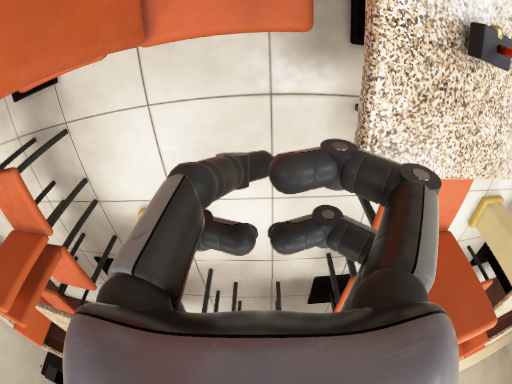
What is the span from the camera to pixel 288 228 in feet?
0.353

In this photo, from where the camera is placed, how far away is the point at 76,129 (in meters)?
1.103

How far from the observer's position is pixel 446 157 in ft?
1.213

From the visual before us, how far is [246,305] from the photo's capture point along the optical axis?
2.234m

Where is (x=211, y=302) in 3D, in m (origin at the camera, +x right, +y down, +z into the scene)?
(-0.449, 1.115, 2.220)

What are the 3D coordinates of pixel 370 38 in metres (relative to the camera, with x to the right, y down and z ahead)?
(0.168, -0.225, 0.274)

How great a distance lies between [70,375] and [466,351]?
2481mm

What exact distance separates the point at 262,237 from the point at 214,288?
2.738ft

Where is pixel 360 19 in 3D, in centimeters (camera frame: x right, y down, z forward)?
(44.0, -72.6, 76.0)

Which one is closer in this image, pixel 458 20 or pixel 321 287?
pixel 458 20

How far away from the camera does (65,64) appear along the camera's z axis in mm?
234

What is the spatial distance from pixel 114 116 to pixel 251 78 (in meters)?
0.740

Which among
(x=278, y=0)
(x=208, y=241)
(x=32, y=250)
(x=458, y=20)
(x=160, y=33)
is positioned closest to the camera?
(x=208, y=241)

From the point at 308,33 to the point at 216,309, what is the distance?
2.061 m

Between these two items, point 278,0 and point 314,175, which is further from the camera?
point 278,0

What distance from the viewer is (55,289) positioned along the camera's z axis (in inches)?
95.24

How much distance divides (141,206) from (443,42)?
1630mm

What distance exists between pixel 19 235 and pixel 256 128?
4.921 ft

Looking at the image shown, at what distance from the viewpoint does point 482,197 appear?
133.6 cm

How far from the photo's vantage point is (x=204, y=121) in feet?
3.631

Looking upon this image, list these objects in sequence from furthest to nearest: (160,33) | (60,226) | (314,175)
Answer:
1. (60,226)
2. (160,33)
3. (314,175)

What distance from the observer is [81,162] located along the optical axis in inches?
48.86

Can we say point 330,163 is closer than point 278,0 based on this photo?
Yes
